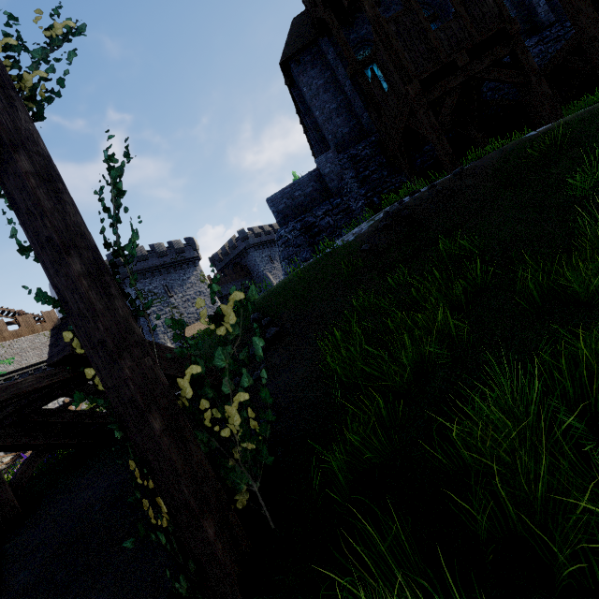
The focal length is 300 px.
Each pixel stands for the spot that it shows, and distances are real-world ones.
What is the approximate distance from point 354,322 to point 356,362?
99cm

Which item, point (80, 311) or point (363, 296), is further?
point (363, 296)

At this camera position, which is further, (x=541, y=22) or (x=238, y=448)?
(x=541, y=22)

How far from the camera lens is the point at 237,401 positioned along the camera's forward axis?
2.66 m

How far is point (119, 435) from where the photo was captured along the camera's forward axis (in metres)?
2.60

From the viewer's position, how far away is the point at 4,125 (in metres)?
2.26

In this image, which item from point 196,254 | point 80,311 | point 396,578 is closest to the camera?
point 396,578

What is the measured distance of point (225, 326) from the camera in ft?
8.77

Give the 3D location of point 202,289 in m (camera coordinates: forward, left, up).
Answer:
(41.03, 13.27, 1.35)

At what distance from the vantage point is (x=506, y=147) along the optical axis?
644 centimetres

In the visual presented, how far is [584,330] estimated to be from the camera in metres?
2.84

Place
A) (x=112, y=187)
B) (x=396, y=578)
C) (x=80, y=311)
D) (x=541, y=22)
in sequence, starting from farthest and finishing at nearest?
(x=541, y=22), (x=112, y=187), (x=80, y=311), (x=396, y=578)

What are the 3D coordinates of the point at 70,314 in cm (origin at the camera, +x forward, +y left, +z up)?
(226, 173, -12)

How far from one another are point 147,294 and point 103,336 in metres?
37.5

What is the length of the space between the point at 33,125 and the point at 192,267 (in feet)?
134

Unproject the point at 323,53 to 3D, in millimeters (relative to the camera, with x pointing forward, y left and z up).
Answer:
(16281, -1297, 13356)

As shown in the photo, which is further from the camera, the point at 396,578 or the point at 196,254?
the point at 196,254

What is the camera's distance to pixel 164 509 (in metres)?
2.25

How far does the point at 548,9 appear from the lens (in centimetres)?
1388

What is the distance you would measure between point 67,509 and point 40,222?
173 inches

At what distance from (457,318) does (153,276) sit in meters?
38.7

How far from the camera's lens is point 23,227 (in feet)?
7.45

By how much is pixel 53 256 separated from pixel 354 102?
57.5 ft
